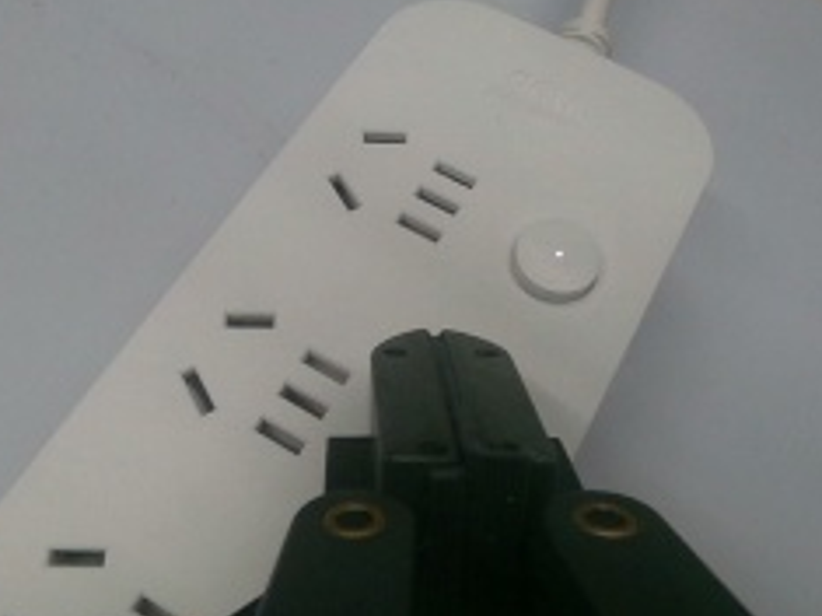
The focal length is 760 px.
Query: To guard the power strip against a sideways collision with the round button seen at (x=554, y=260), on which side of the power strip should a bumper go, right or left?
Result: right
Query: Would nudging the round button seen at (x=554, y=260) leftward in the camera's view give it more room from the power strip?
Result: no
